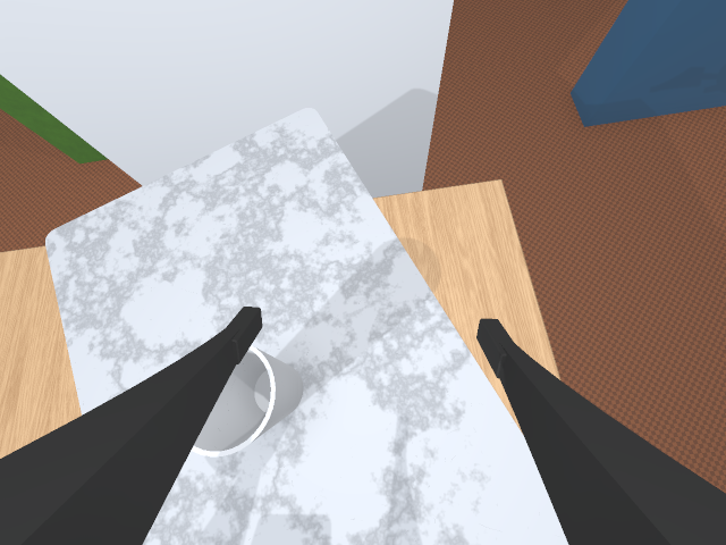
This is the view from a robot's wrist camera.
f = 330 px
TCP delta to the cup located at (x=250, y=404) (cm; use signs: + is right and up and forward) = (-11.1, -14.8, 10.3)
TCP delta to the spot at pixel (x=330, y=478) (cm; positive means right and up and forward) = (-3.5, -20.3, 7.6)
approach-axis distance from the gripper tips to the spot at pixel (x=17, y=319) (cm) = 17.7
